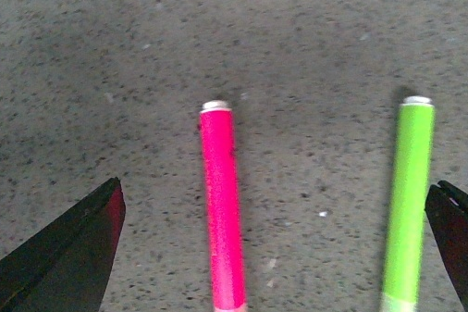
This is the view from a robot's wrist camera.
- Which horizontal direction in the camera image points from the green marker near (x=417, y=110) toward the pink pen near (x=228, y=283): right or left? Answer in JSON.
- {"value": "left"}
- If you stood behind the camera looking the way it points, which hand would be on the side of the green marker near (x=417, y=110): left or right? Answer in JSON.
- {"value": "right"}
